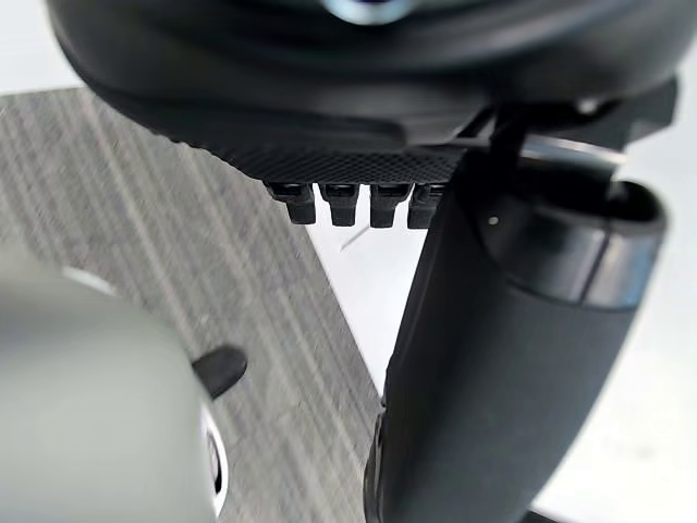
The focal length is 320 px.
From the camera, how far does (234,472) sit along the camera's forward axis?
52.2 cm

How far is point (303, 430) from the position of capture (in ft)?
1.909

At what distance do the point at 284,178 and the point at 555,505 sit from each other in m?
0.463

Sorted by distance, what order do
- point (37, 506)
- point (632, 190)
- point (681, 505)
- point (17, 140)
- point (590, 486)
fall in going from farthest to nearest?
1. point (17, 140)
2. point (590, 486)
3. point (681, 505)
4. point (37, 506)
5. point (632, 190)

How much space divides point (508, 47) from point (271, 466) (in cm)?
63.7

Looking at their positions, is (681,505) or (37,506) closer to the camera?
(37,506)

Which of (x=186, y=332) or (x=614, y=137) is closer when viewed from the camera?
(x=614, y=137)

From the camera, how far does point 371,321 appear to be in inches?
22.69

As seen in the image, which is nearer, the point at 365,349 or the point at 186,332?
the point at 186,332

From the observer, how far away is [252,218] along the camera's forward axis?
0.620m

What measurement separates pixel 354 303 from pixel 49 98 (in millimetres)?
597

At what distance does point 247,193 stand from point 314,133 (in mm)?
630

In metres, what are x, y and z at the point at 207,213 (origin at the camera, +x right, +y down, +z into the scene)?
(-0.280, -0.117, 0.586)

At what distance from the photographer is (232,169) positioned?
2.040ft

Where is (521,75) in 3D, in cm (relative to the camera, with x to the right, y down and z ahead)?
(2.0, -2.5, 4.1)

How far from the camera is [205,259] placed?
570mm

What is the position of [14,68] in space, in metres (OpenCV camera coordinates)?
(-0.499, -0.300, 0.445)

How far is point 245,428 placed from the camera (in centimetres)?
54.3

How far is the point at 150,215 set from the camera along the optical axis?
1.791 ft

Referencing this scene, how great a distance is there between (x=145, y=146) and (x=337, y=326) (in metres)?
0.466

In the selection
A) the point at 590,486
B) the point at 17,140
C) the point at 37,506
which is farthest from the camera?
the point at 17,140

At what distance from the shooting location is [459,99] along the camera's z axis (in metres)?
0.044

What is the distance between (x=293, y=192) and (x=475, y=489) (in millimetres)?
101
